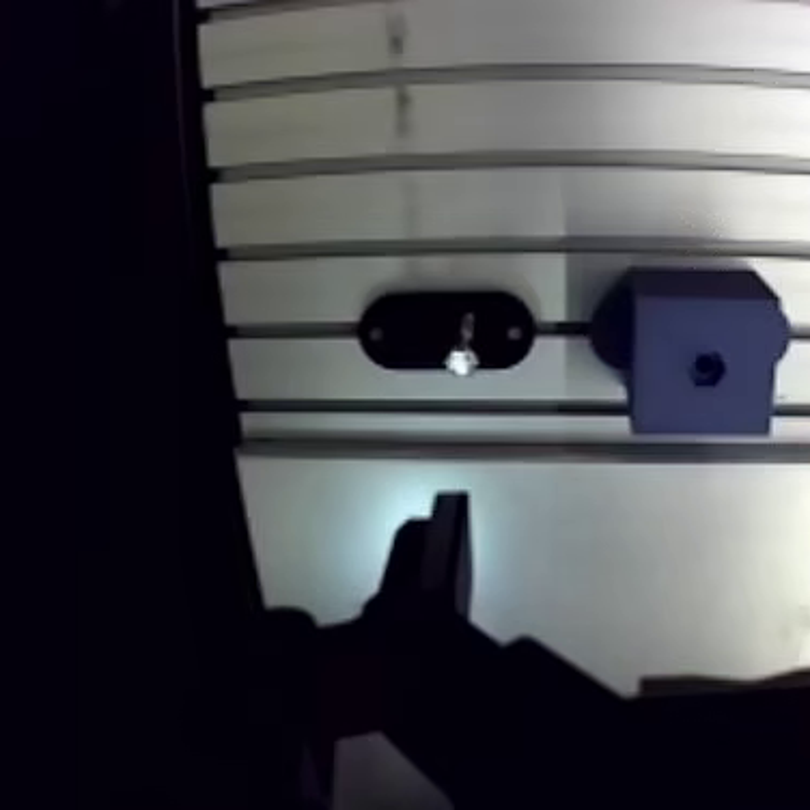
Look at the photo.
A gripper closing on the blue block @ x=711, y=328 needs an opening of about 7.8 cm.
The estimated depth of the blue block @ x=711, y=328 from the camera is 40.9 cm.
